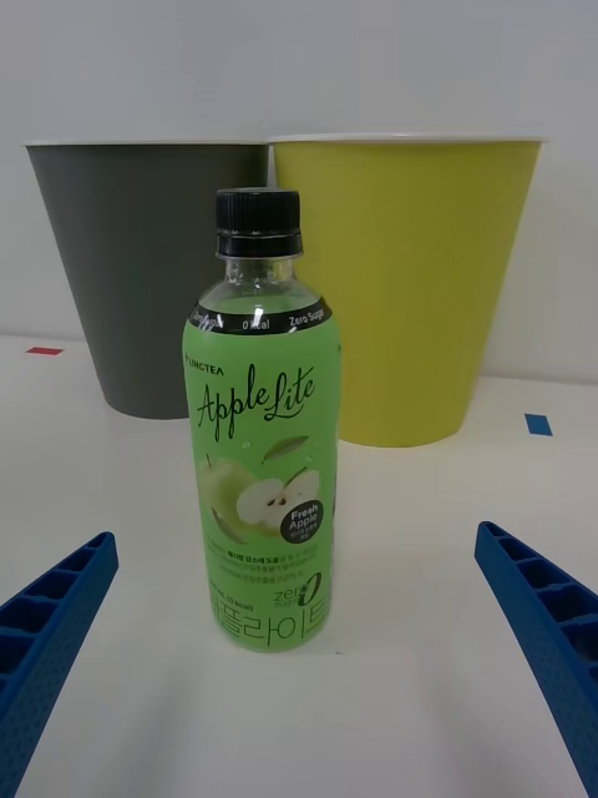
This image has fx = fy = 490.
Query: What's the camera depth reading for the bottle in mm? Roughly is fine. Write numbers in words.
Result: one hundred seventy-nine millimetres
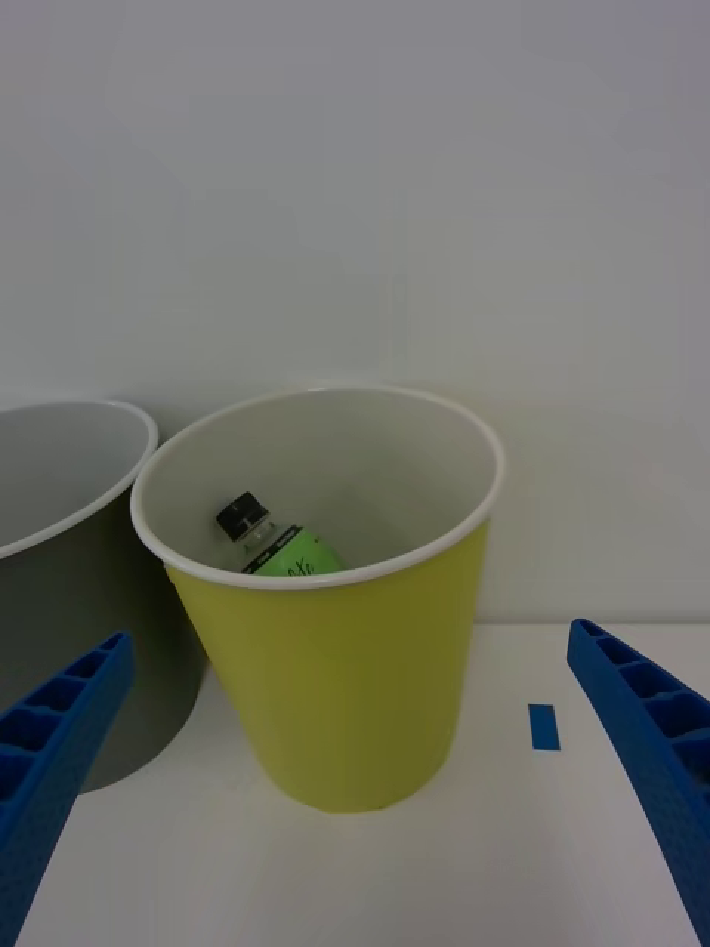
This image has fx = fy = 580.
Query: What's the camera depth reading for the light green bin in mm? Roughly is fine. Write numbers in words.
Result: two hundred fifty-one millimetres
